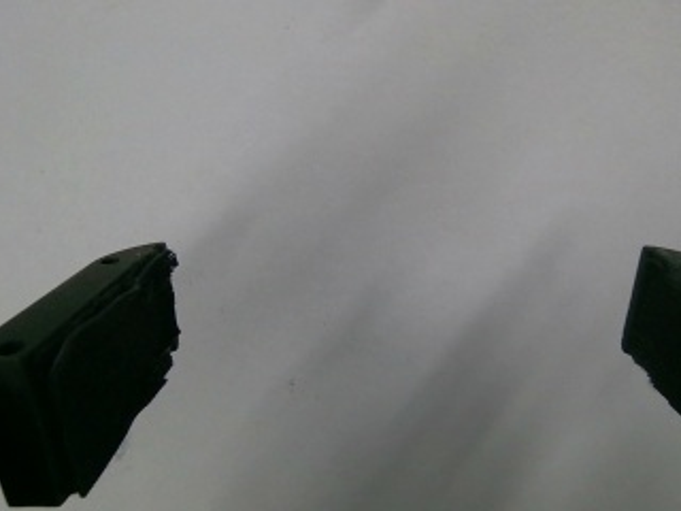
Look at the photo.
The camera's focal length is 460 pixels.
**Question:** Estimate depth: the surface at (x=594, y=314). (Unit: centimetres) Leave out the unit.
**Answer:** 12.6

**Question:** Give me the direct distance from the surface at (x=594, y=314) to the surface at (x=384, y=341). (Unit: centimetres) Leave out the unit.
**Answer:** 6.0

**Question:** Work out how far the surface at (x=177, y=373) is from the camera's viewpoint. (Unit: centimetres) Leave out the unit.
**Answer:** 14.2

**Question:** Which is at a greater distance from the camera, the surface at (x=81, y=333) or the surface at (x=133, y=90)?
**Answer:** surface at (x=133, y=90)

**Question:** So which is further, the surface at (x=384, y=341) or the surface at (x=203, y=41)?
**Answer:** surface at (x=203, y=41)

